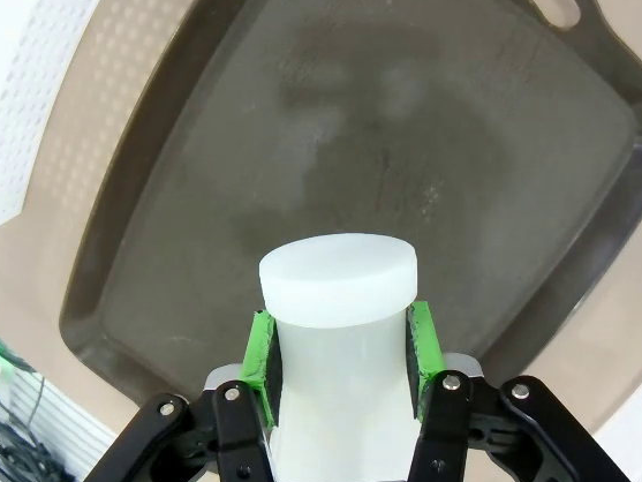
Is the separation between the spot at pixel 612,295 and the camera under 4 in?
no
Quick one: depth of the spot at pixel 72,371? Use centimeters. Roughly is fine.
32 cm
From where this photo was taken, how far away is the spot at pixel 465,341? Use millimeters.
258 mm
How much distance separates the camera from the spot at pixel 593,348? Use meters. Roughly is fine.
0.25 m
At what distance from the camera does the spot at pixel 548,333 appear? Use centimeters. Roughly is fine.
23 cm
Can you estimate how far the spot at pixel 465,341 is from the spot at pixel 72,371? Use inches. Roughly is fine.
13 in
